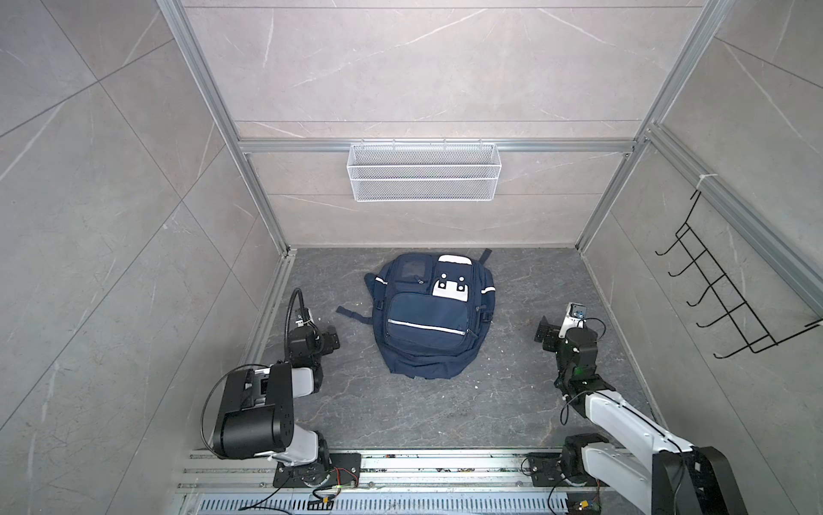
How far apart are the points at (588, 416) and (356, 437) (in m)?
0.545
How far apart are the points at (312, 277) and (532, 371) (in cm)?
80.2
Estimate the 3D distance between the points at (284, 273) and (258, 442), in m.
0.834
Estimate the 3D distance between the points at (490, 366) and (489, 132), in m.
0.689
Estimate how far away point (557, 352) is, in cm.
75.3
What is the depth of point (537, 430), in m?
0.816
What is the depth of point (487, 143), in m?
0.916
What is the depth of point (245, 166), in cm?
96.4
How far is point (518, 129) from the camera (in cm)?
91.7
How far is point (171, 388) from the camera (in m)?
0.720
